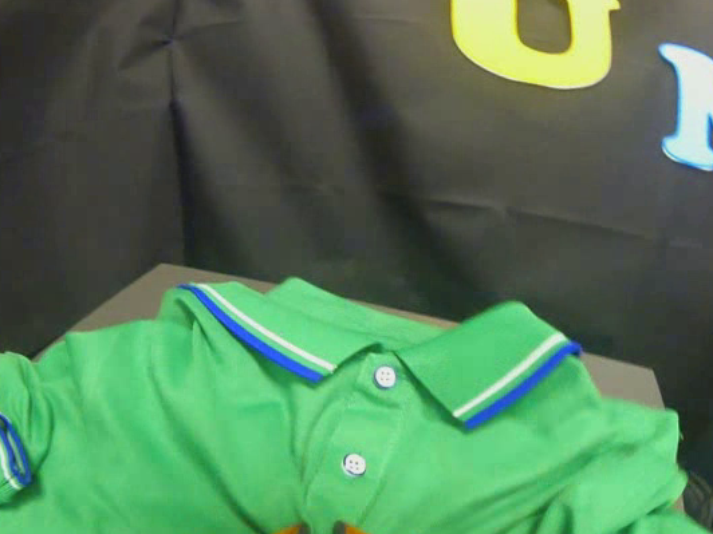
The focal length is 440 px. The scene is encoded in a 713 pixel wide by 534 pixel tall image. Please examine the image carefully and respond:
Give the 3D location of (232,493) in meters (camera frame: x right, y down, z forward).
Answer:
(-0.045, 0.092, 0.134)

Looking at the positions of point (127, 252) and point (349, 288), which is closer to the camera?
point (127, 252)

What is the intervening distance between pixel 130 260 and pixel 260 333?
645mm

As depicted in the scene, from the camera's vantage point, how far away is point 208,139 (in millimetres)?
741

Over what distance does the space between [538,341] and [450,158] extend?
24.54 inches

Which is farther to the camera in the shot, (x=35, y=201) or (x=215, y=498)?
(x=35, y=201)

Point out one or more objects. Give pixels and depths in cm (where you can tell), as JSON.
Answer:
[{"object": "polo shirt", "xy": [161, 494], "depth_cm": 13.1}, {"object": "collar", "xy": [396, 339]}]

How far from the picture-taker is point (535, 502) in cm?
13.6

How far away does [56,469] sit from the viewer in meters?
0.13

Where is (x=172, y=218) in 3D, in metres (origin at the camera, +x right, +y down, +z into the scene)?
(-0.341, -0.118, 0.778)

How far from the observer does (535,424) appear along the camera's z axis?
171mm

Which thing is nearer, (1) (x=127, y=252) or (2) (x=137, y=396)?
(2) (x=137, y=396)

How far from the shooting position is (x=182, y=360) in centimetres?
18.1

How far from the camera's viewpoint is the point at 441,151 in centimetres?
74.4

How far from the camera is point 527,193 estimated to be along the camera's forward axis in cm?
73.4

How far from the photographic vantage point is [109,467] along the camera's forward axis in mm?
137

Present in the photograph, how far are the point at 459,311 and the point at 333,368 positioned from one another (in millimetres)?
692

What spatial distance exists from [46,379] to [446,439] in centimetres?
19.4
